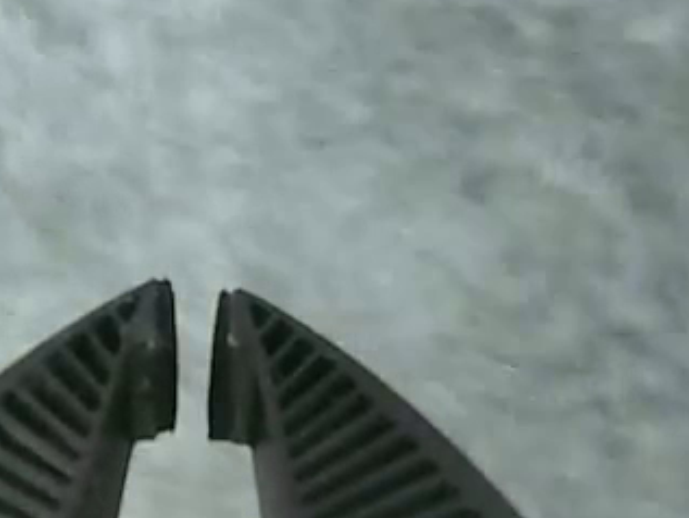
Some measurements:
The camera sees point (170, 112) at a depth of 0.19 m.
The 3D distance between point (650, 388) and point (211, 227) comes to 0.09 m.
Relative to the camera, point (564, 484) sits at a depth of 0.20 m.
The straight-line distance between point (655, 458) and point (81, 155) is 0.12 m.
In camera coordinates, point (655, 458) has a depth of 0.20 m.
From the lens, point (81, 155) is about 0.19 m away.
